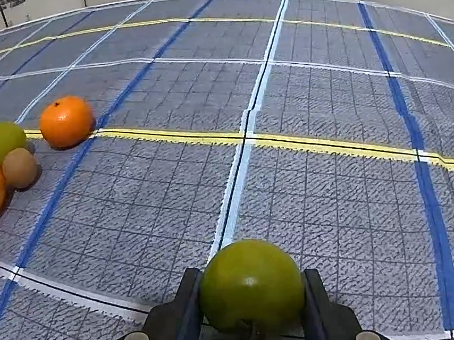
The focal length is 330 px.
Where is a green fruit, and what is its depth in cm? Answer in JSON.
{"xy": [252, 286], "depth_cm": 9.8}
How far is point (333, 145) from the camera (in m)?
0.19
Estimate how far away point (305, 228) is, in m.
0.15
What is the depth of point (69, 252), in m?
0.14
